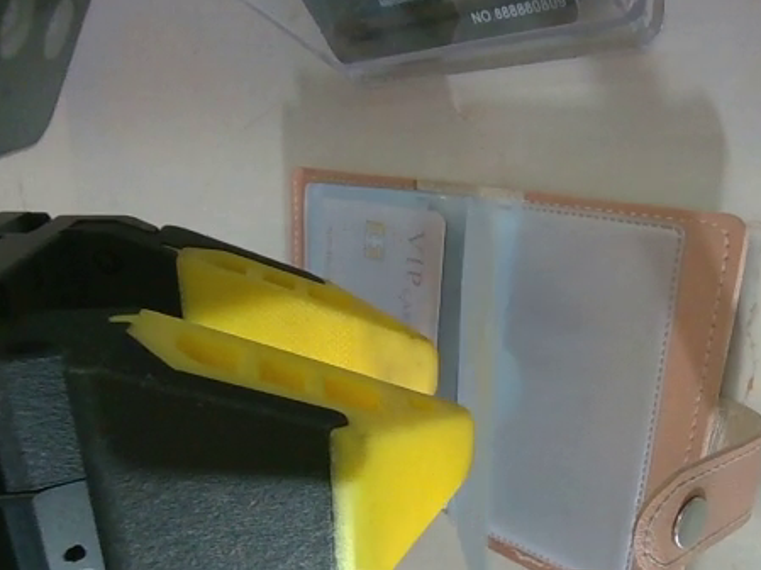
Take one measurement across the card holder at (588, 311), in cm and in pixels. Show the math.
Actual span: about 10.7 cm
Edges: (505, 555), (541, 194)
Apparent span = sqrt((541 - 505)^2 + (555 - 194)^2) = 363 px
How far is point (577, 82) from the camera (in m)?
0.16
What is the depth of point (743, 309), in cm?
14.7
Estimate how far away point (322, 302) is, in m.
0.15
